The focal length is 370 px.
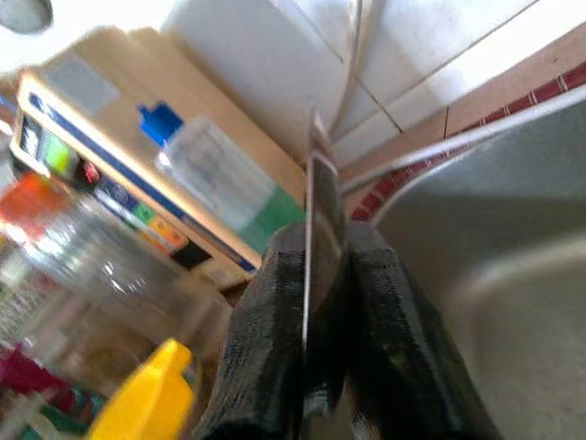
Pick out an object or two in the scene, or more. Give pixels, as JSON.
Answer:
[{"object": "thin metal blade", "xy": [320, 239]}]

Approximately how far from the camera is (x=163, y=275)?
38.4 centimetres

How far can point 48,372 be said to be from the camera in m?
0.384

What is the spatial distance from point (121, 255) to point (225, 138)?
0.173m

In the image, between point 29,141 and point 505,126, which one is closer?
point 505,126

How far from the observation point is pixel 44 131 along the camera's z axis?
327 mm

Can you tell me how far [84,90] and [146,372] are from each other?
0.242 metres

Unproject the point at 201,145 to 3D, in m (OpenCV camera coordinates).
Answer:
(-0.068, -0.053, 0.280)

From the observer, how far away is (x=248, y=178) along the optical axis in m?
0.296

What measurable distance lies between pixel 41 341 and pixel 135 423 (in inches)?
6.91

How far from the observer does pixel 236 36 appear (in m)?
0.395

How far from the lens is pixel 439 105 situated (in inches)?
14.29

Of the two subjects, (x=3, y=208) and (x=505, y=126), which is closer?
(x=505, y=126)

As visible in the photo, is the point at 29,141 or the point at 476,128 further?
the point at 29,141

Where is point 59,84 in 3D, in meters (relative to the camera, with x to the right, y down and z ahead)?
(-0.182, -0.102, 0.288)

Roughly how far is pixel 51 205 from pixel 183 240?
0.404 ft

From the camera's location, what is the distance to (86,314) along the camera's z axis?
386 mm

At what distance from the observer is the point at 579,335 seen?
0.920ft
